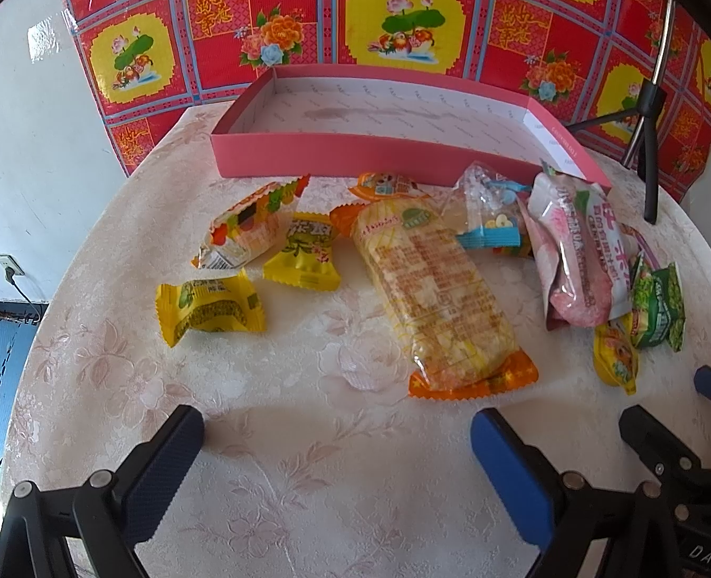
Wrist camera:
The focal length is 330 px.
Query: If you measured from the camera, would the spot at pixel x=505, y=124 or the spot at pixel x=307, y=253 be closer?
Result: the spot at pixel x=307, y=253
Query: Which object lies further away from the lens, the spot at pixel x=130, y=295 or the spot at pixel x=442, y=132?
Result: the spot at pixel x=442, y=132
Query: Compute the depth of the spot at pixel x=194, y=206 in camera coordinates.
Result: 0.176 m
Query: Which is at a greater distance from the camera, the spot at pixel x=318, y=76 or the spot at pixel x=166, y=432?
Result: the spot at pixel x=318, y=76
